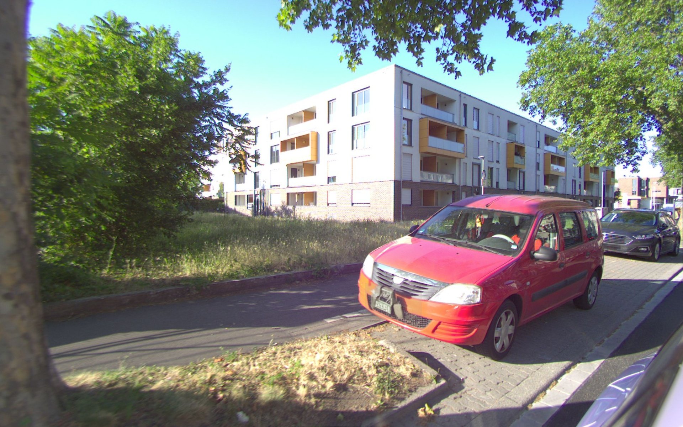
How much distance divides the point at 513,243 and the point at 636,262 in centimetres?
746

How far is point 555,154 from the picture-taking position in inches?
2060

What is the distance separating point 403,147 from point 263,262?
81.4 ft

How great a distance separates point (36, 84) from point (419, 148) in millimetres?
31161

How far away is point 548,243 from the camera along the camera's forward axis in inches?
179

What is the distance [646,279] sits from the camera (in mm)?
7361

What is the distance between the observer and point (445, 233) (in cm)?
460

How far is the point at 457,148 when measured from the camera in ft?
110

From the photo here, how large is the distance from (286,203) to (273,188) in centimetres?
362

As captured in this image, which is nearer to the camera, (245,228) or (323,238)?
(323,238)

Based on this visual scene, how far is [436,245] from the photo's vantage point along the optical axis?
4046 millimetres

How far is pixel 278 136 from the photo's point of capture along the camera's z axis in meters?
43.0

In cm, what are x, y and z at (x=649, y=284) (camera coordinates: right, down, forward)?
(613, 142, 693)

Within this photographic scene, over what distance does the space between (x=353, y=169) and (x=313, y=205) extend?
275 inches

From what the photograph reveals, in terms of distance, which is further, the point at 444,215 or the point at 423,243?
the point at 444,215

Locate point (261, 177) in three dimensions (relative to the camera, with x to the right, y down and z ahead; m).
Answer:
(-9.88, -4.02, 46.37)

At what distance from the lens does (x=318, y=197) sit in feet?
122

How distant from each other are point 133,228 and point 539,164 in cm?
5144

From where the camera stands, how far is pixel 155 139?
9.73 meters

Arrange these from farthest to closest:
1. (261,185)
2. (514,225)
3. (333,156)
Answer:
(261,185) → (333,156) → (514,225)

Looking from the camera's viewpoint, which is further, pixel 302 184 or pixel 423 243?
pixel 302 184

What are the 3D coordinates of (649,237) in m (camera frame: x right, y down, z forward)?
(8.91, 0.76, 10.06)

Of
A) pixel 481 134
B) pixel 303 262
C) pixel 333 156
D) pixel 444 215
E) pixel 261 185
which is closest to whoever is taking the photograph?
pixel 444 215
